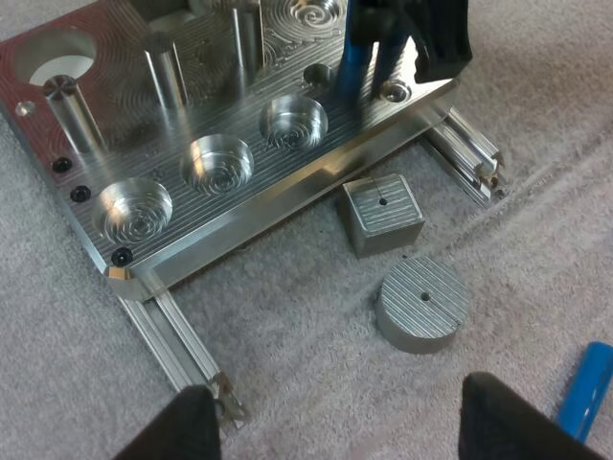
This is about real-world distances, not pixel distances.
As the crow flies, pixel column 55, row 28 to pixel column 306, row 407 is 278 mm.
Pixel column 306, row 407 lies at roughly 322 mm from the camera.
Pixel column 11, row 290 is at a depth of 347 mm.
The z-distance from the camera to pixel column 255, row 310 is 347 mm.
